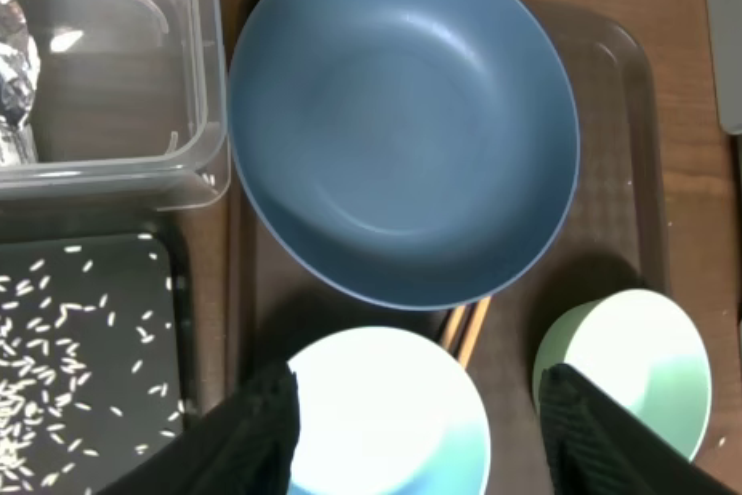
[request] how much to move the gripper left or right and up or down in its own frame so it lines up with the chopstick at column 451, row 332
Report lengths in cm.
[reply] 2.1 cm to the right; 13.7 cm down
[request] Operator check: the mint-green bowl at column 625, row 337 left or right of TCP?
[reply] Right
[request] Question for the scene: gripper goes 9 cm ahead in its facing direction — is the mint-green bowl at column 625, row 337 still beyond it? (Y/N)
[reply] Y
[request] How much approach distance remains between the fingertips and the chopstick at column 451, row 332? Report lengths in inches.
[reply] Approx. 7.2 in
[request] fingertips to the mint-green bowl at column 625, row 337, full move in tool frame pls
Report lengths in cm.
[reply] 14.6 cm to the right; 16.8 cm down; 21.5 cm forward
